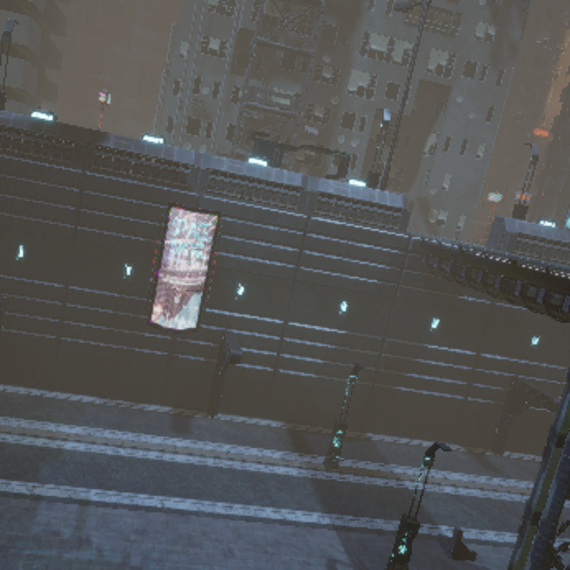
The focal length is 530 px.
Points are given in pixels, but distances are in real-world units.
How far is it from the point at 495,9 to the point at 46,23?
121ft

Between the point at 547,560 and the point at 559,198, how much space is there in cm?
4737

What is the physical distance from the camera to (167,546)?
18.2 meters

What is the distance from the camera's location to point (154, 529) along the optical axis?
18889mm

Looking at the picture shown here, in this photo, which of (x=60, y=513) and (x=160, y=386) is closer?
(x=60, y=513)

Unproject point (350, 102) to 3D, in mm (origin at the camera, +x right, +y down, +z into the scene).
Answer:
(4949, -14453, 42320)

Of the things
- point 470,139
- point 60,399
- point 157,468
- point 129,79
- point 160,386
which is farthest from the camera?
point 129,79

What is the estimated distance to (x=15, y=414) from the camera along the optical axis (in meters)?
24.3

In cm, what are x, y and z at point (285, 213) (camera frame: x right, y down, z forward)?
(-9, -386, 2841)

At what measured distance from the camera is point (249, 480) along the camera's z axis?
23.8 metres

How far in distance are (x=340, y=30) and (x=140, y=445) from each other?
3374 cm

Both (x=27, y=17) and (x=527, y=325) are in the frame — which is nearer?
(x=527, y=325)

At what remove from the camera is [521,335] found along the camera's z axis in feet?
109

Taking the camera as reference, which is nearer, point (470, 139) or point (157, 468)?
point (157, 468)

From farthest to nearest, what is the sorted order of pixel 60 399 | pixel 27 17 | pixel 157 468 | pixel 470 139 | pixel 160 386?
1. pixel 470 139
2. pixel 27 17
3. pixel 160 386
4. pixel 60 399
5. pixel 157 468

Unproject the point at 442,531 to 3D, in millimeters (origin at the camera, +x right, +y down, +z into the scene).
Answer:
(6652, 10631, 23685)

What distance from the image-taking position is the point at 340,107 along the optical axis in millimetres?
42217

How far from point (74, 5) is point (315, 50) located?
130ft

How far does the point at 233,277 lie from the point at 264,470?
10042 millimetres

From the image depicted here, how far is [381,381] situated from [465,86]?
26.6m

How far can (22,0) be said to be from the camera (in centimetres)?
3587

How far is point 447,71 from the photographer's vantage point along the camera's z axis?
43.7 meters

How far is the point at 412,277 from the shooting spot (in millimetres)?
30792
